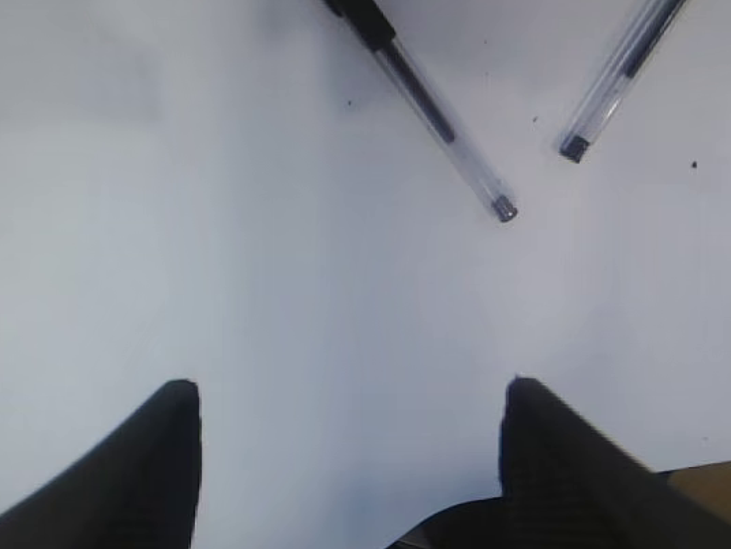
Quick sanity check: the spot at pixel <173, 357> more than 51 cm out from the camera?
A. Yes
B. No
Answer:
B. No
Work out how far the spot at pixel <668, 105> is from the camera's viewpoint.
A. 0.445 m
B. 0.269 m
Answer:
B. 0.269 m
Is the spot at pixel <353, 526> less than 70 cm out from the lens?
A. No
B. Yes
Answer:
B. Yes
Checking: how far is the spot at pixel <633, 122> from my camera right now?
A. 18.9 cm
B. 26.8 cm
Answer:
B. 26.8 cm
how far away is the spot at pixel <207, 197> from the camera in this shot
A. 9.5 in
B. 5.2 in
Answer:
A. 9.5 in
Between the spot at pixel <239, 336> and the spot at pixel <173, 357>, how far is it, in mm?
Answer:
26 mm
